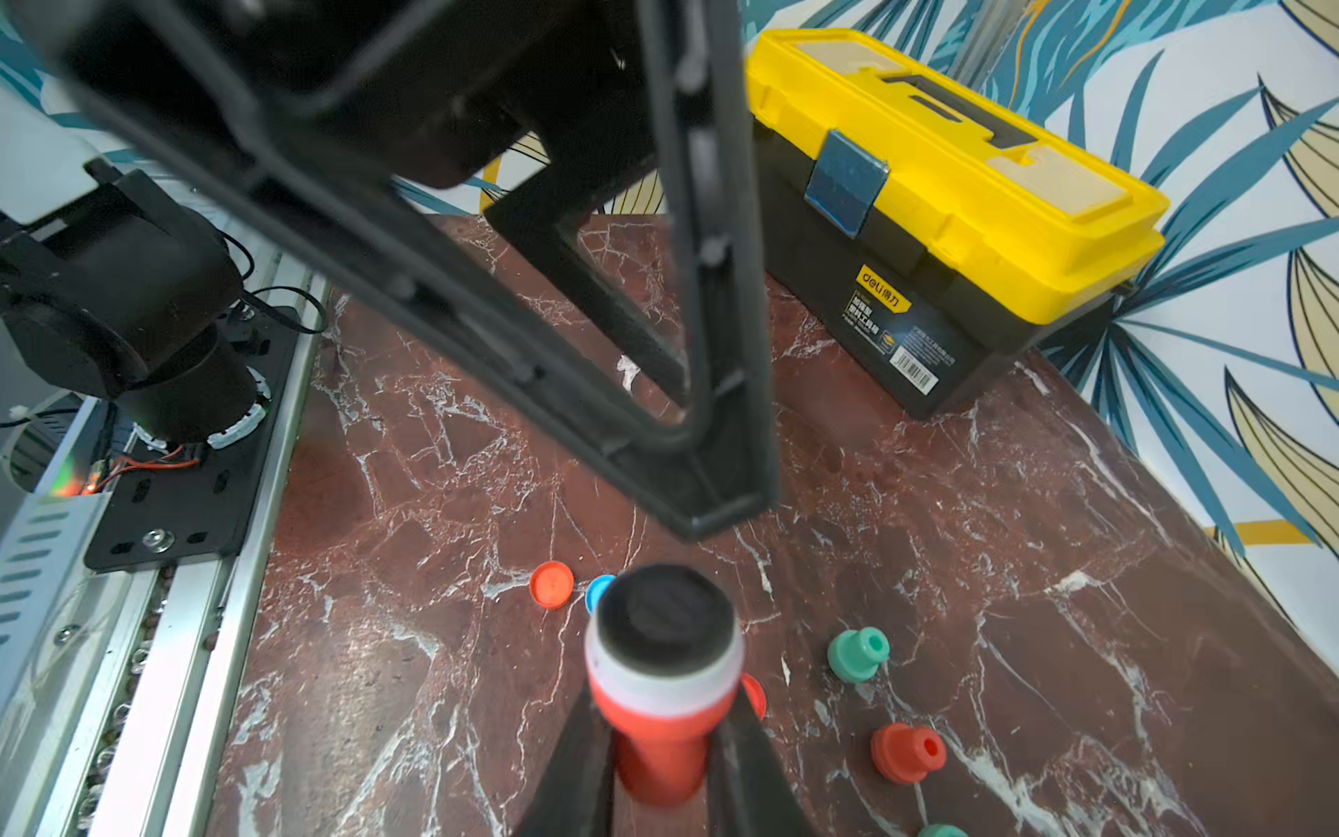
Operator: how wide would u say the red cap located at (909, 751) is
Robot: About 3.8 centimeters
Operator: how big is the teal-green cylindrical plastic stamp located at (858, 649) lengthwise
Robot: About 3.7 centimeters
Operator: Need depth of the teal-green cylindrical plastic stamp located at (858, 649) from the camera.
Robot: About 27.0 centimeters
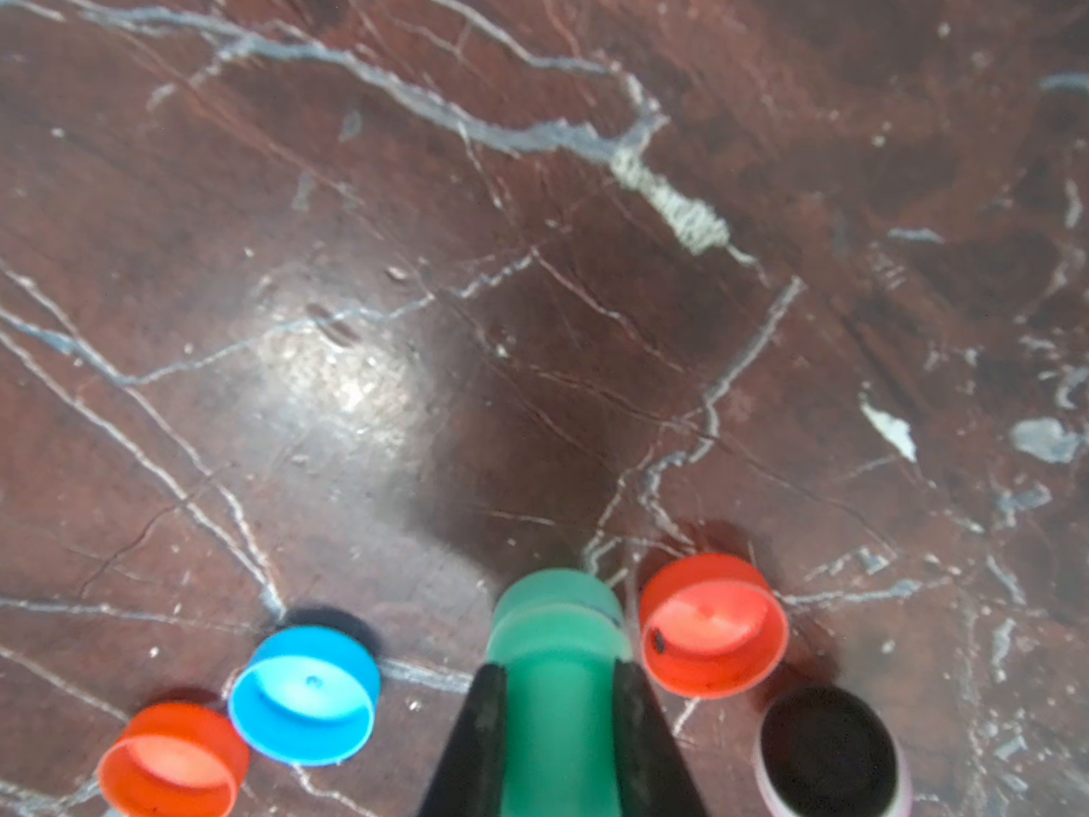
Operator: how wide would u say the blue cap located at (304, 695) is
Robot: About 2.7 centimeters
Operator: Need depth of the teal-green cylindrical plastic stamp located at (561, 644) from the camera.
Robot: About 9.4 centimeters
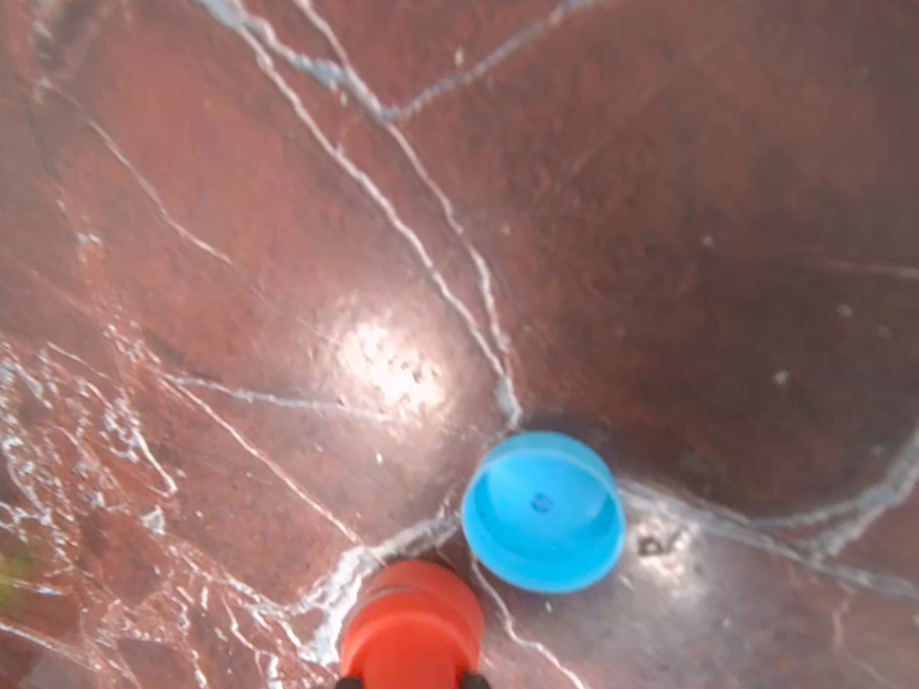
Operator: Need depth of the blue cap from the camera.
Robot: About 9.2 centimeters
